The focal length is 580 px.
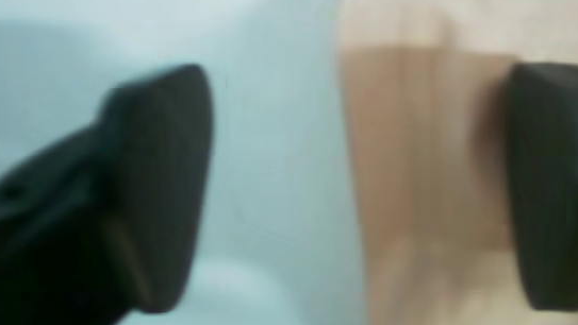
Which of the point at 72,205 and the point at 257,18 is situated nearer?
the point at 72,205

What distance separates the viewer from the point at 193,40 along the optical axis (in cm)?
16.0

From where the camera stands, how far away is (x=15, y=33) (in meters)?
0.18

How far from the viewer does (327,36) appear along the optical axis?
0.14 meters

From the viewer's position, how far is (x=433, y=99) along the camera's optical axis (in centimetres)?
12.8

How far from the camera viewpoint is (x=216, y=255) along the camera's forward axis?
0.639ft

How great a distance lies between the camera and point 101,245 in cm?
8.6

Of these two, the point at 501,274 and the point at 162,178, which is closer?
the point at 162,178

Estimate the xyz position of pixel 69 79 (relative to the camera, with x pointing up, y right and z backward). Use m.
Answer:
(0.026, -0.065, -0.185)

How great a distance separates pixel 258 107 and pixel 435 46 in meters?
0.06

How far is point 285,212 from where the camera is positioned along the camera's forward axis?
0.17 metres

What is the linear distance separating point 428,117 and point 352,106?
1.9cm

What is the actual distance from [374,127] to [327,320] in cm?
7.8

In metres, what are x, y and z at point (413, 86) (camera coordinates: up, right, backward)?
(0.017, 0.029, -0.129)

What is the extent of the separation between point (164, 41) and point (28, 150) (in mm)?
74

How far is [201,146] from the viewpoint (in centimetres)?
11.9

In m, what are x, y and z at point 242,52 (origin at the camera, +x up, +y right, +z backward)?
(0.029, -0.012, -0.155)

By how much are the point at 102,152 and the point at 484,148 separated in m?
0.08

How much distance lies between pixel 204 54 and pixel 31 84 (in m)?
0.07

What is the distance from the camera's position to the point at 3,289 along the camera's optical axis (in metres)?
0.07
